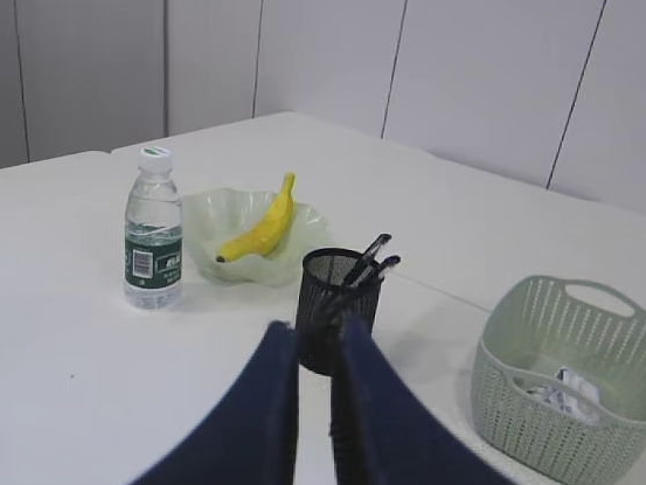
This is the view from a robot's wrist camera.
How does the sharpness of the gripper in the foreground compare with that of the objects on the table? The gripper in the foreground is blurred, whereas the objects on the table appear sharper.
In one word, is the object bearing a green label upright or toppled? Upright
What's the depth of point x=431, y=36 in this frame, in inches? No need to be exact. 48
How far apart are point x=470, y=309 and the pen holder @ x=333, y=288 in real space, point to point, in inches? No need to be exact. 11
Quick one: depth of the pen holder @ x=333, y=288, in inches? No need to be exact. 21
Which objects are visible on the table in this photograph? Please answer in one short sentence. The table holds a water bottle, a pale bowl with a banana, a black mesh cup containing dark stick-like items, and a light-coloured basket with some items inside.
